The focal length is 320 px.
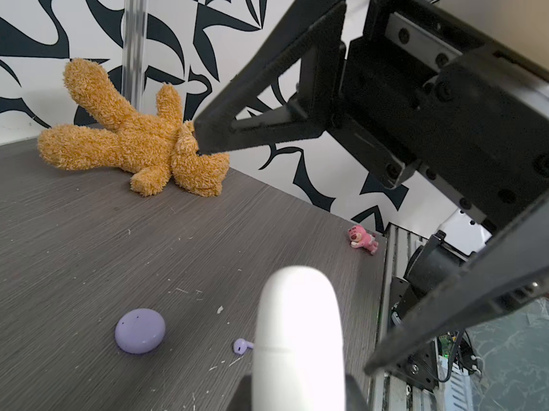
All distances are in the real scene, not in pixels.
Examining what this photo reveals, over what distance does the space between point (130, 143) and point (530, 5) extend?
23.99 inches

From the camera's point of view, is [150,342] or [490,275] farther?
[150,342]

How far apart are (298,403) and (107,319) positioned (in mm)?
375

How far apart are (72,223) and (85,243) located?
0.161ft

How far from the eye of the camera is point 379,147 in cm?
15.0

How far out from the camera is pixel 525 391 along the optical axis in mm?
431

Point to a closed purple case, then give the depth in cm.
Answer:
(140, 331), 35.0 cm

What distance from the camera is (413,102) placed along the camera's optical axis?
5.27 inches

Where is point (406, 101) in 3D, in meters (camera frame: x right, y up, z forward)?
(0.056, 0.041, 0.135)

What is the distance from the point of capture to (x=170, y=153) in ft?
2.05

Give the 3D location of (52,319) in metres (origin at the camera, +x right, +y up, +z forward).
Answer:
(-0.234, -0.114, 0.359)

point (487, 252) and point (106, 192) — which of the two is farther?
point (106, 192)

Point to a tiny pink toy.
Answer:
(364,239)

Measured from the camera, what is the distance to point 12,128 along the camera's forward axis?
65.9cm

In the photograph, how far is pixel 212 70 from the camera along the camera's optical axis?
79.5cm

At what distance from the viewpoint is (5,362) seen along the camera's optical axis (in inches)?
12.34

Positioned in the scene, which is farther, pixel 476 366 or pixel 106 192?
pixel 106 192

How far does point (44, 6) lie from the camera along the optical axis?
0.64 meters
